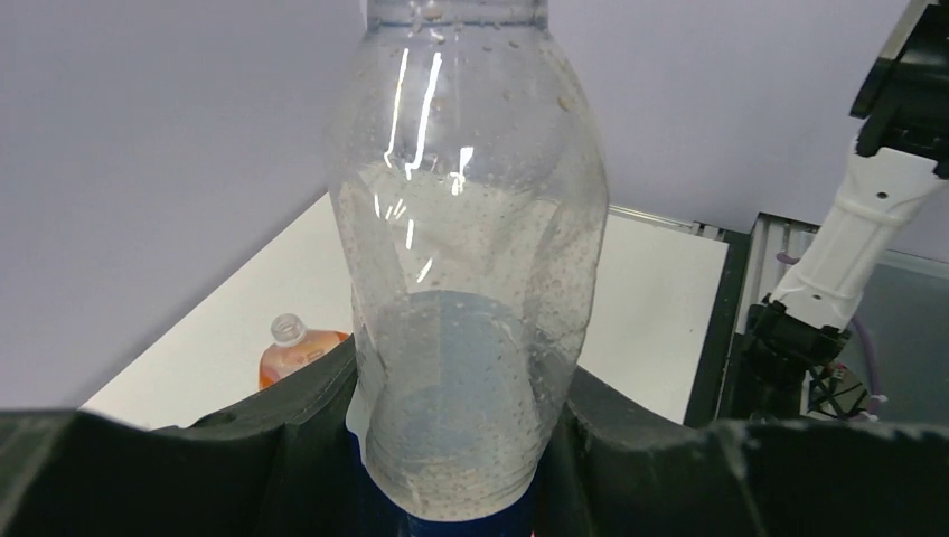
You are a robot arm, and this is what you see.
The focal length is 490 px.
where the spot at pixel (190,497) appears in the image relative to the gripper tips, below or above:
below
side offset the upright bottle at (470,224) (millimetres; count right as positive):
5
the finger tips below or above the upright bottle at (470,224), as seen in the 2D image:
below
